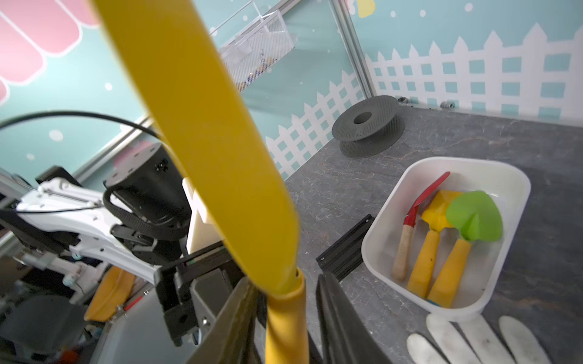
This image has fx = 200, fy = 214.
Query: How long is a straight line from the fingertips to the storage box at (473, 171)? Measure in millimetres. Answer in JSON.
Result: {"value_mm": 428}
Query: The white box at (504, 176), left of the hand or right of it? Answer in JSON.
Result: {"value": "right"}
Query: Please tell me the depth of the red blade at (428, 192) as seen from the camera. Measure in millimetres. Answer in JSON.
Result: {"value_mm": 365}
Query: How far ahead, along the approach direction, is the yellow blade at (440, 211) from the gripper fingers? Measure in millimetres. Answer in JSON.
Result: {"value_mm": 235}
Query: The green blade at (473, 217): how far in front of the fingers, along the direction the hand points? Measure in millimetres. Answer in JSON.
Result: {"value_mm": 205}
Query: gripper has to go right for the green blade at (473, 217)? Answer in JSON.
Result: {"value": true}
